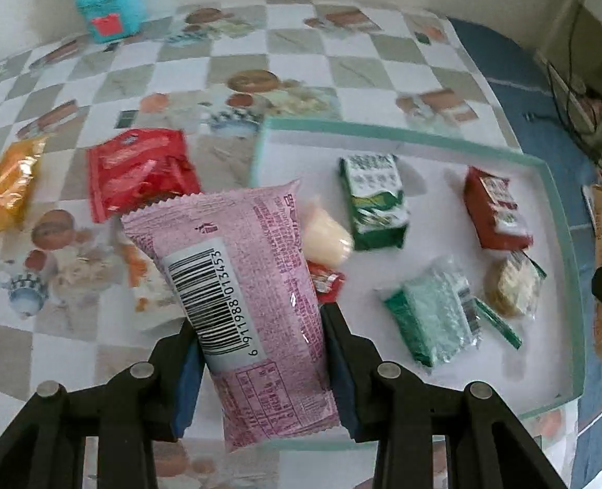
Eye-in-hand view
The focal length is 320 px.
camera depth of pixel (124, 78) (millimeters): 288
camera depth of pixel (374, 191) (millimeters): 221
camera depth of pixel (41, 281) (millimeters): 200
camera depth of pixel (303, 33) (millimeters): 334
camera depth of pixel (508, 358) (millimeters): 208
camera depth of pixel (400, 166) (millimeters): 263
